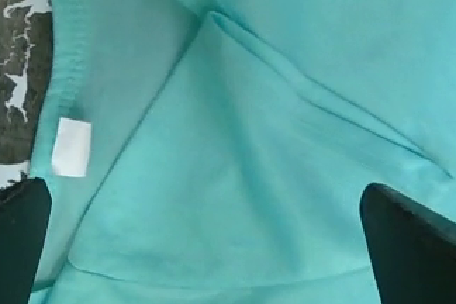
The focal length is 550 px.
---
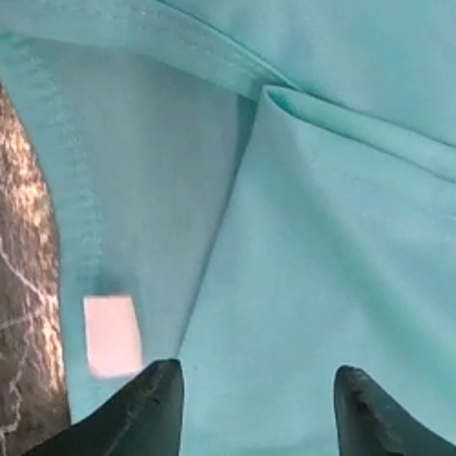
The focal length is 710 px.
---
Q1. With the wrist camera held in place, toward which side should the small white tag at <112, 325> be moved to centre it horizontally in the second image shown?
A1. right

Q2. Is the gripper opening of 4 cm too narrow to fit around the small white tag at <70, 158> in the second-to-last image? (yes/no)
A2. No.

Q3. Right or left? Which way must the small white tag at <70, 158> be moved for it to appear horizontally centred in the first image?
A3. right

